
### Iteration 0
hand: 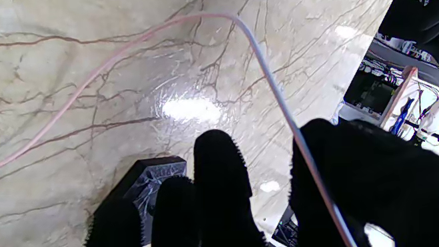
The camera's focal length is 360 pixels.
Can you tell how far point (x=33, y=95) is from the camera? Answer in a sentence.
Relative to the camera, point (x=33, y=95) sits at a depth of 193 millimetres.
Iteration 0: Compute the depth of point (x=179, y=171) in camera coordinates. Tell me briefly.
The camera sees point (x=179, y=171) at a depth of 321 millimetres.
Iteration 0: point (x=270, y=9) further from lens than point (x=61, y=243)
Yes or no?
Yes

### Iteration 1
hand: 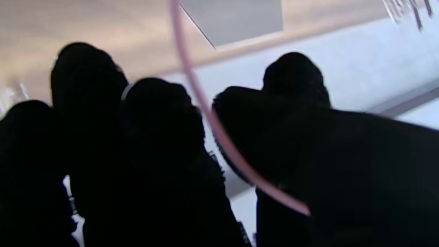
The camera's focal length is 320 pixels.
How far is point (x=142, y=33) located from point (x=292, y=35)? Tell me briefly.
distance from point (x=142, y=33) to point (x=292, y=35) is roughly 230 millimetres

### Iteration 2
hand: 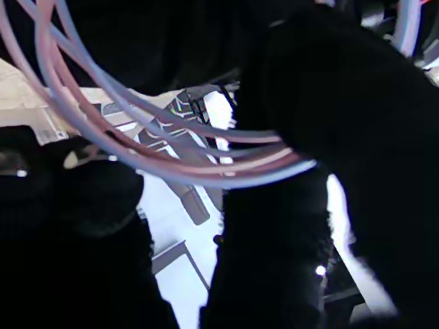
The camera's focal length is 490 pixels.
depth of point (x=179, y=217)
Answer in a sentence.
In this image, the depth of point (x=179, y=217) is roughly 1112 millimetres.
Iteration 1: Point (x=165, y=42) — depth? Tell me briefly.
The camera is separated from point (x=165, y=42) by 397 millimetres.
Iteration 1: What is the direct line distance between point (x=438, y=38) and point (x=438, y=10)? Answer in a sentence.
The segment joining point (x=438, y=38) and point (x=438, y=10) has a length of 88 millimetres.
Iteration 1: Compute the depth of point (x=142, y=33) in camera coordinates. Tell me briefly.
From the lens, point (x=142, y=33) is about 384 millimetres away.
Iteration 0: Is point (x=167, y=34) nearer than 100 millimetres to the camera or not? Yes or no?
No
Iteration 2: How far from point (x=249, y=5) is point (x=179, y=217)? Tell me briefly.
distance from point (x=179, y=217) to point (x=249, y=5) is roughly 964 millimetres
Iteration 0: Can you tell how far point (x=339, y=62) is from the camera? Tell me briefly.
In camera coordinates, point (x=339, y=62) has a depth of 606 millimetres.
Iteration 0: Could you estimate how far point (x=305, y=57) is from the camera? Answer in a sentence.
The distance between the camera and point (x=305, y=57) comes out to 476 millimetres.
